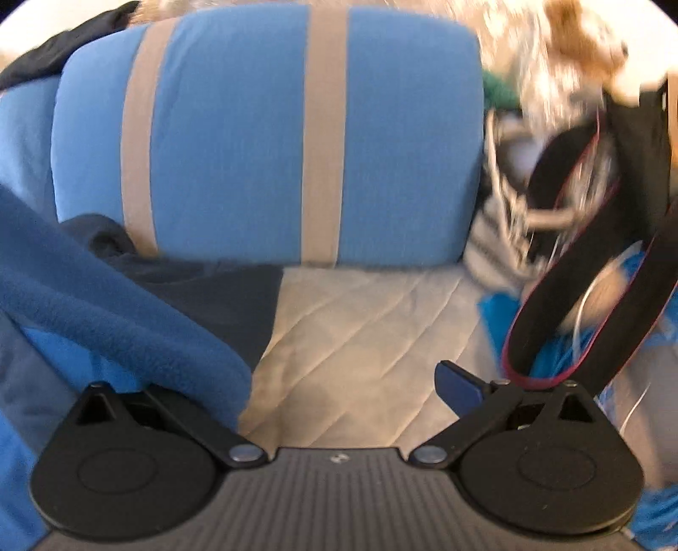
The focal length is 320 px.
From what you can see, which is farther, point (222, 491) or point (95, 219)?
point (95, 219)

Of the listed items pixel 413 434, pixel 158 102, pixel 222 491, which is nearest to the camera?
pixel 222 491

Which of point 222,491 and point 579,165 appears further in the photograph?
point 579,165

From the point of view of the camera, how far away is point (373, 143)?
0.305m

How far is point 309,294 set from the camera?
31.3 cm

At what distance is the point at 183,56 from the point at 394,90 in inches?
9.35

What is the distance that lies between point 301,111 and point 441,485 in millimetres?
326

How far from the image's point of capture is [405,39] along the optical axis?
264 mm

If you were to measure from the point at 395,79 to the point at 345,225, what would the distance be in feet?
0.568

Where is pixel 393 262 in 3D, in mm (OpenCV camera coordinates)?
(65, -33, 376)

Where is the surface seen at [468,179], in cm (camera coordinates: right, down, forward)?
(15.0, -12.8, 33.2)

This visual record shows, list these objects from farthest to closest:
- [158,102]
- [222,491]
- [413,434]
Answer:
[158,102]
[413,434]
[222,491]

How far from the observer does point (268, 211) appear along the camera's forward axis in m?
0.328

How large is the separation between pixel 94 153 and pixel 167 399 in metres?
0.377

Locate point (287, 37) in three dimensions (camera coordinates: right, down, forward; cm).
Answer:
(-5.4, -26.6, 25.6)

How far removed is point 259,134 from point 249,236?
4.38 inches

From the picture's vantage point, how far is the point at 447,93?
28.9 cm

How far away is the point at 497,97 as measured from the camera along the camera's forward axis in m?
0.336

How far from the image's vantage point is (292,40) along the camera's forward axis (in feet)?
0.842

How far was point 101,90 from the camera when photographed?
24.9cm

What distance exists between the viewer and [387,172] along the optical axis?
1.046 ft

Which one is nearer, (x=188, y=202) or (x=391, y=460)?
(x=391, y=460)

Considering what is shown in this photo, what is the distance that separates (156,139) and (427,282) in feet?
1.165
